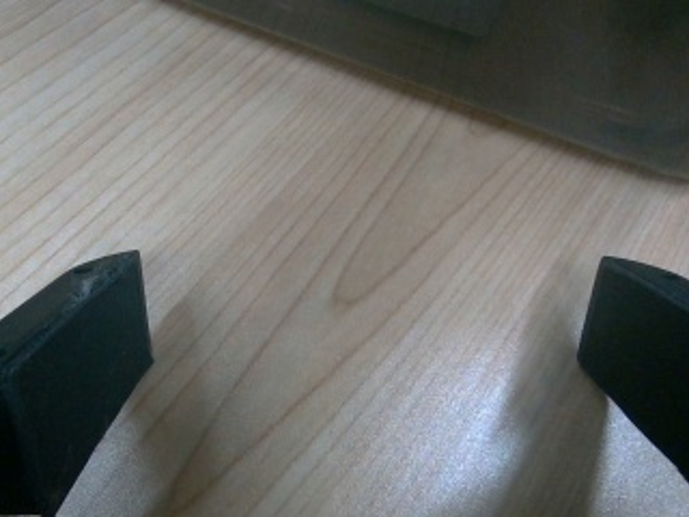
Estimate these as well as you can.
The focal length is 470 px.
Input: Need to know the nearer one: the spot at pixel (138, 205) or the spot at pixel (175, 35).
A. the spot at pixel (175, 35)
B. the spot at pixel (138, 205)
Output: B.
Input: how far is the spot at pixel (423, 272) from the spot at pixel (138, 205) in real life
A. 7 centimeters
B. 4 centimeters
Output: A.
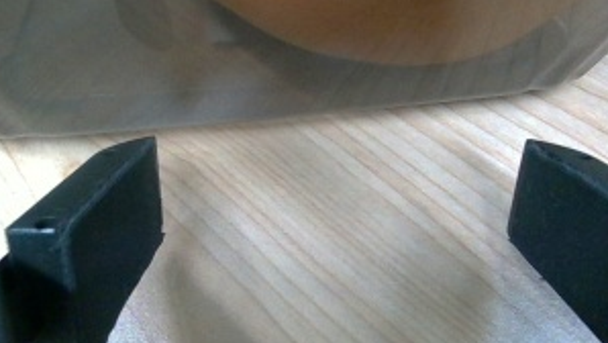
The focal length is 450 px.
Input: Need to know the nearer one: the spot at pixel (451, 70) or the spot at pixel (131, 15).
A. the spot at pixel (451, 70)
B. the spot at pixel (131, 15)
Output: B.
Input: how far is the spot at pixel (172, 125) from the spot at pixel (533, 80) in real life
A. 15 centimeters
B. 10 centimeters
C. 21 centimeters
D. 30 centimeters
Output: B.
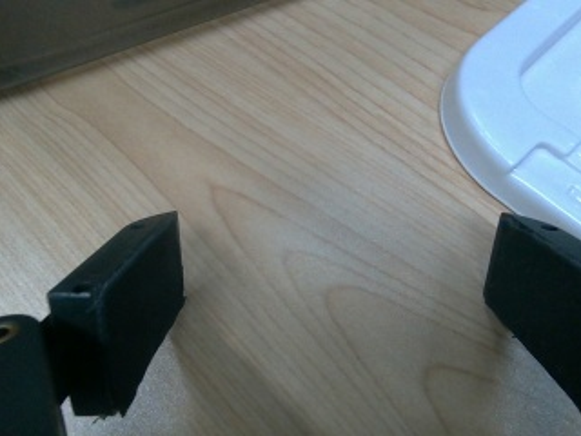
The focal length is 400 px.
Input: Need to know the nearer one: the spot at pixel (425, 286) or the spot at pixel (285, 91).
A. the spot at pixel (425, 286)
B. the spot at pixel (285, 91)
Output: A.
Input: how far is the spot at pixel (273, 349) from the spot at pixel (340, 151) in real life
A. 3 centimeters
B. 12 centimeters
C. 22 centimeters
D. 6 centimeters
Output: D.
